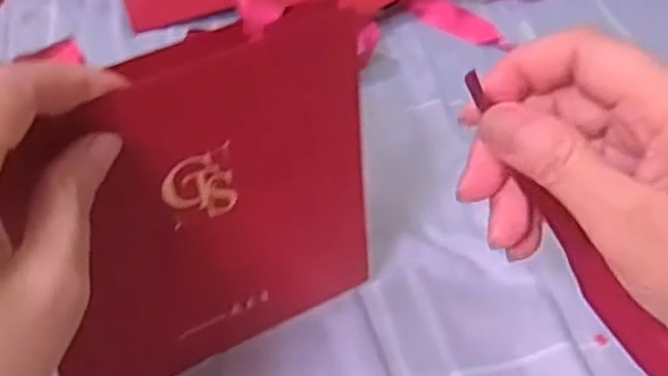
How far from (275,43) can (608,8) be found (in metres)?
0.34

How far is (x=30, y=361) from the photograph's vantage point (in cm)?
17.8

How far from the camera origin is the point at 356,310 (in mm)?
333

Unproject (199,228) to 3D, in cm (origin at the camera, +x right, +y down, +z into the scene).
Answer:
(-5.1, 1.5, 27.2)

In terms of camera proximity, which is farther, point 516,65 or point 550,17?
point 550,17

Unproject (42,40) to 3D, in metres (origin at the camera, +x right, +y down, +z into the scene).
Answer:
(-0.188, -0.095, 0.448)

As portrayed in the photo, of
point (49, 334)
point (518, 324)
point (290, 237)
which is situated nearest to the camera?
point (49, 334)

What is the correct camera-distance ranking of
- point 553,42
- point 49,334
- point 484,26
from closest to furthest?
1. point 49,334
2. point 553,42
3. point 484,26

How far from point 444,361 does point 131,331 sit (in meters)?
0.14

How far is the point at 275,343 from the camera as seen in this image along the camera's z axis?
1.042ft

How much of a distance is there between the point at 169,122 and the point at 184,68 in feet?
0.06

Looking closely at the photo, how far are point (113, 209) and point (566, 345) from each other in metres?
0.21

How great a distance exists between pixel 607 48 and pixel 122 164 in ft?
0.52

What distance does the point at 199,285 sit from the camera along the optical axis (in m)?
0.29

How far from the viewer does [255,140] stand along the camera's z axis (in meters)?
0.26

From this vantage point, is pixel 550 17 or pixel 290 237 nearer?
pixel 290 237

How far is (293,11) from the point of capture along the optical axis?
25.4 cm

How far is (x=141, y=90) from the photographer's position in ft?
0.75

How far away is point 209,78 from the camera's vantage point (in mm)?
244

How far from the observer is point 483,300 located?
0.35m

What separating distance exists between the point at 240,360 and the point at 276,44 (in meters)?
0.14

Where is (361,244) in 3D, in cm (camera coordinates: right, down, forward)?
(1.2, 2.5, 32.1)

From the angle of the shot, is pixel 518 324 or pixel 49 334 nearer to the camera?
pixel 49 334
